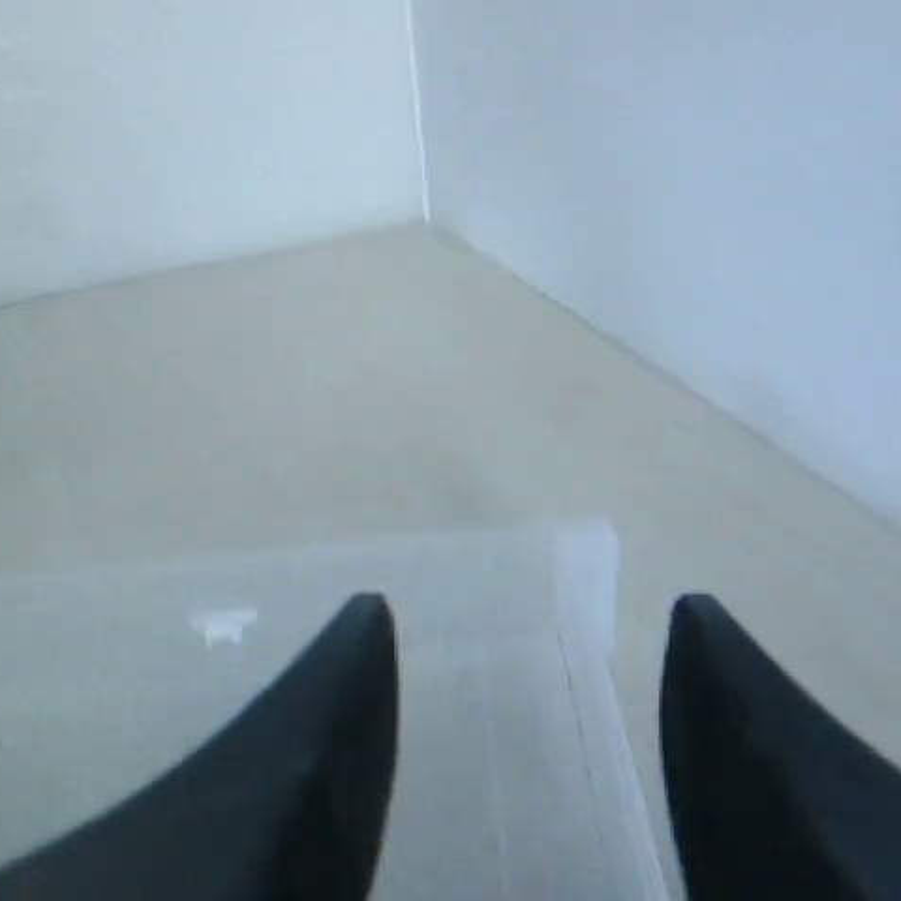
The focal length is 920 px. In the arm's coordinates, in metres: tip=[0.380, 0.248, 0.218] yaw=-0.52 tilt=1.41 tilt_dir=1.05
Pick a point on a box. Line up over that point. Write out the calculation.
Box: pixel (580, 554)
Spot straight below the gripper: below the picture
Error right in the picture ≈ 0.023 m
Error up in the picture ≈ 0.258 m
Picture right, in the arm's axes = (cos(yaw), sin(yaw)) = (cos(-0.52), sin(-0.52)) = (0.868, -0.497)
Picture up, in the arm's axes = (-sin(yaw), cos(yaw)) = (0.497, 0.868)
Move = error right * picture right + error up * picture up = 0.023 * (0.868, -0.497) + 0.258 * (0.497, 0.868) = (0.148, 0.213) m
New position = tip + move = (0.380, 0.248) + (0.148, 0.213) = (0.528, 0.461) m
Length of the move = sqrt(0.148^2 + 0.213^2) = 0.259 m
Lined up already (within 0.02 m)? 0.259 >= 0.02, so no
